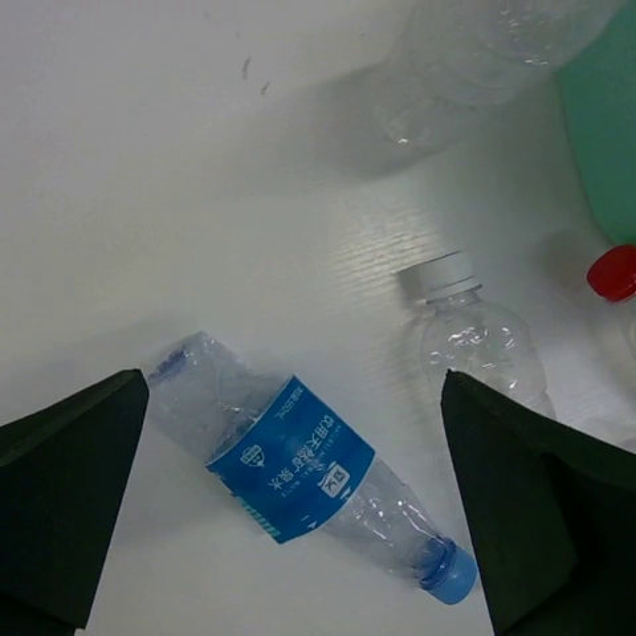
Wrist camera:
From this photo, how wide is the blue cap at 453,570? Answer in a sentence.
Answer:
Measured across, the blue cap at 453,570 comes to 3.0 centimeters.
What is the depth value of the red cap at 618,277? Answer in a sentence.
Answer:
The red cap at 618,277 has a depth from the camera of 29.3 centimeters.
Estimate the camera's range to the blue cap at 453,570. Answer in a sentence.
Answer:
Relative to the camera, the blue cap at 453,570 sits at a depth of 29.7 centimeters.
